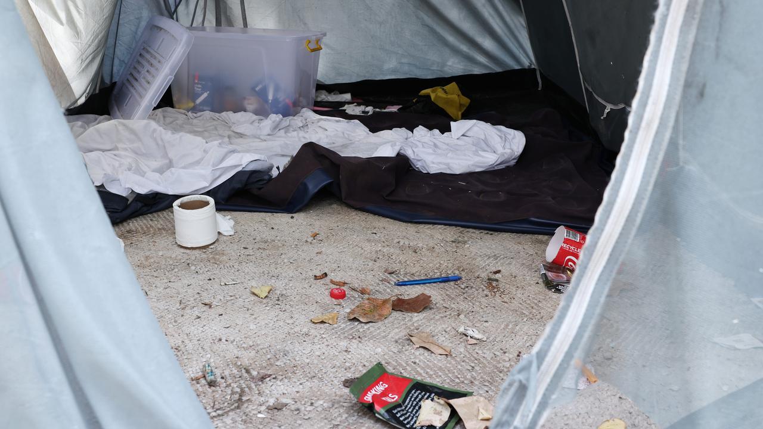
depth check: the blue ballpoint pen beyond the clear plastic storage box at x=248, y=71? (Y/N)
N.

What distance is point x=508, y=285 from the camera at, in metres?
About 2.23 m.

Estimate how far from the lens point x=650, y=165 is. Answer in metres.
About 1.52 m.

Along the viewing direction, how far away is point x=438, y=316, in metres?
About 2.11 m.

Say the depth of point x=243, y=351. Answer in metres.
About 1.99 m.

